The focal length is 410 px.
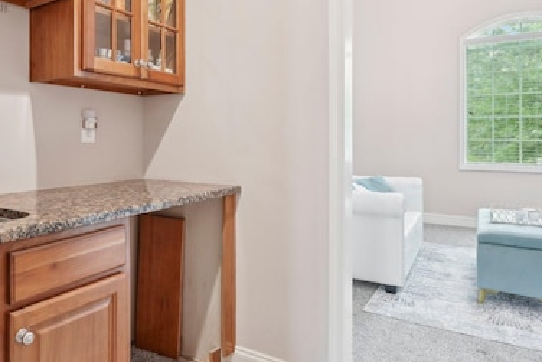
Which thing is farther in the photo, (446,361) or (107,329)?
(446,361)

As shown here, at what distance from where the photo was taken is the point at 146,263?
7.30 ft

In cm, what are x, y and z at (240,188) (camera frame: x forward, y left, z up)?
(199, 16, -3)

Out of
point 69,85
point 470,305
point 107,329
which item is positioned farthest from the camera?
point 470,305

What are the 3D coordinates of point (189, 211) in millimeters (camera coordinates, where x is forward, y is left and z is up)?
(2142, 432, -151)

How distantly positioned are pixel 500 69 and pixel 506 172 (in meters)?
1.24

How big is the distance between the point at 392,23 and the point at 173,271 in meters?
4.81

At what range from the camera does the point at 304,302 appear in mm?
1907

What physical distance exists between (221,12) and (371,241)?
2.04m

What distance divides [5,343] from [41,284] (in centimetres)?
16

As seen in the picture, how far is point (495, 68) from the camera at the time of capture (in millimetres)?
5353

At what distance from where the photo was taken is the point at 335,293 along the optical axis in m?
1.82

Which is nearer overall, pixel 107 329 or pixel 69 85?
pixel 107 329

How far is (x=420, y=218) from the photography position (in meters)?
4.09

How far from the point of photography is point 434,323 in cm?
278

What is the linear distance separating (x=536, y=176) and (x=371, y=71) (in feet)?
7.49

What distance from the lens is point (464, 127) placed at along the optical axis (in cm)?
549

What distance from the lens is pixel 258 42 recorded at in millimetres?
1874

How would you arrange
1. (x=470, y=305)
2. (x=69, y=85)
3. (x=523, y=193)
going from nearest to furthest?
(x=69, y=85)
(x=470, y=305)
(x=523, y=193)

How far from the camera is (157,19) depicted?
1.86 m

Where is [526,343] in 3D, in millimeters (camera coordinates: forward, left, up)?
(2610, -1385, -877)

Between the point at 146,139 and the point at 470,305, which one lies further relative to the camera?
the point at 470,305

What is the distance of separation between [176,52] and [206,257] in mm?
1046
